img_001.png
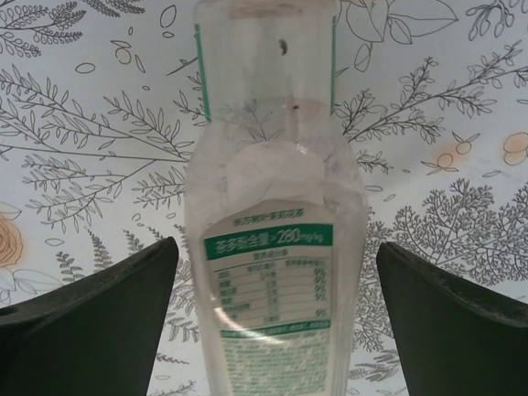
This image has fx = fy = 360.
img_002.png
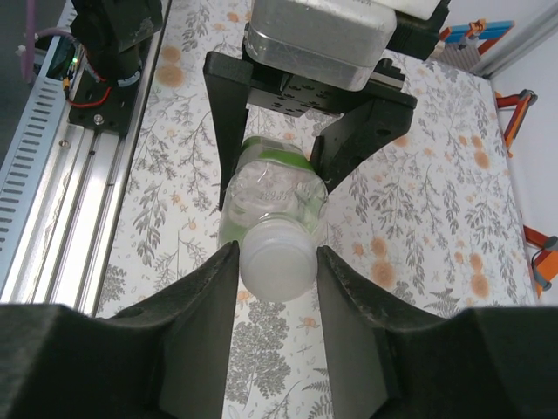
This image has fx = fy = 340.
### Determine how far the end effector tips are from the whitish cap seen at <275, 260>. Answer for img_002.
My estimate: 0.9 cm.

